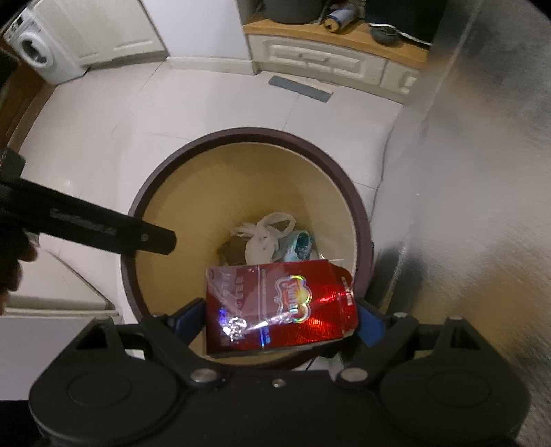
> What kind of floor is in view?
White tiled floor
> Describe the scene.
A black gripper holds a shiny red package over a round bin with a dark rim and some rubbish inside. The bin stands on a pale tiled floor, with white cabinets and a washing machine in the background. A large shiny metallic surface fills the right side.
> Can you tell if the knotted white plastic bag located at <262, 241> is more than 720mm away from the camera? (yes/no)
No.
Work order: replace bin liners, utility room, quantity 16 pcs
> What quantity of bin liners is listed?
16 pcs
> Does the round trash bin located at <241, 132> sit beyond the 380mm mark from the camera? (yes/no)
No.
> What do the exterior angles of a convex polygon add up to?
Taking one at each vertex, they add up to 360 degrees.
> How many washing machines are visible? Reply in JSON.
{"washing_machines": 1}
